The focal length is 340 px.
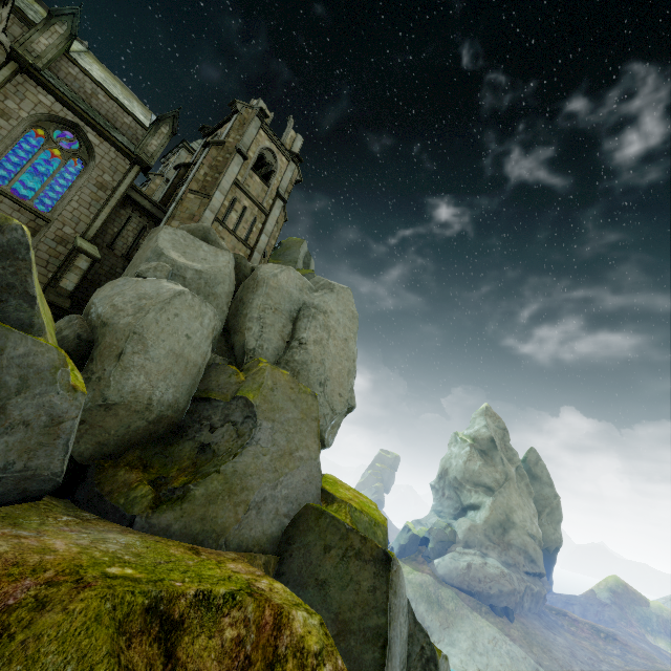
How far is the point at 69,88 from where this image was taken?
66.2 ft

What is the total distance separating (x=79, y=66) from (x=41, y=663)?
2906cm

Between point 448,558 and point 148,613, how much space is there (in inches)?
1872

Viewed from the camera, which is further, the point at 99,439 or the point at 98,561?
the point at 99,439

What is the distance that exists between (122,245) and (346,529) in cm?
1937

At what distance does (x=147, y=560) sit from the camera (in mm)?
6992

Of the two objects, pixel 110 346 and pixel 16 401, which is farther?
pixel 110 346

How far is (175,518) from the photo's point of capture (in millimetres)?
9422

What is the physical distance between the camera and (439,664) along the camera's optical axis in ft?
34.0

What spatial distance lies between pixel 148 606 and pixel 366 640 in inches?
242

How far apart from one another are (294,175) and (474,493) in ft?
168

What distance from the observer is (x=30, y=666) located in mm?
4215

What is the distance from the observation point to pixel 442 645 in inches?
1351

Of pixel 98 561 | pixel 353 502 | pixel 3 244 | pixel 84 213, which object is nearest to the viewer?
pixel 98 561

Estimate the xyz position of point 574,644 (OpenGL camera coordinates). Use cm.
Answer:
(2644, -3422, -3719)

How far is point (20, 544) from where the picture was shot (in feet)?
19.9

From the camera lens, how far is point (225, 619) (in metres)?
6.15

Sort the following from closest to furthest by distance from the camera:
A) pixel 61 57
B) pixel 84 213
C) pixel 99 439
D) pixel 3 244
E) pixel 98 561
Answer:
1. pixel 98 561
2. pixel 3 244
3. pixel 99 439
4. pixel 84 213
5. pixel 61 57

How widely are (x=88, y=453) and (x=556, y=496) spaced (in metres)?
69.4

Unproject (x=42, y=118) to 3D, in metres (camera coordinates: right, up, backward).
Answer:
(-14.94, 11.04, -17.11)

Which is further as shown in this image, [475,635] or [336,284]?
[475,635]

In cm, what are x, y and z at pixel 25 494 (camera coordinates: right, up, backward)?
(-679, -348, -735)

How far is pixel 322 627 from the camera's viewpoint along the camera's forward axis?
682 cm
